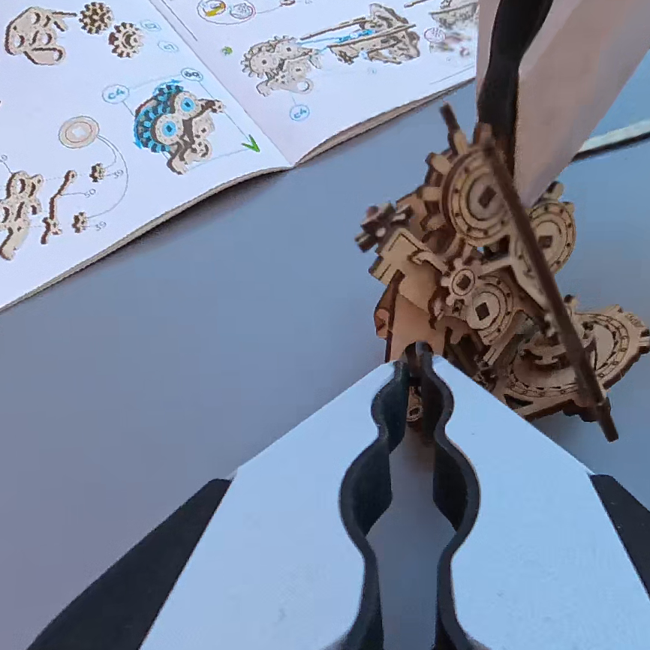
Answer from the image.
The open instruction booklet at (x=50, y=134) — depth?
26.3 cm.
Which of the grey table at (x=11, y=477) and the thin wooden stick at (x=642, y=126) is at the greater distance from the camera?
The thin wooden stick.
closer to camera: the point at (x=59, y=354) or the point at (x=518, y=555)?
The point at (x=518, y=555).
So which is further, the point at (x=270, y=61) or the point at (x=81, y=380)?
The point at (x=270, y=61).
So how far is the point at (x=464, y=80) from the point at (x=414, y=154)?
4.8 cm.
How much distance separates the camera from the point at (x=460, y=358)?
15.2 cm.
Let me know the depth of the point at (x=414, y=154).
25.5 cm.
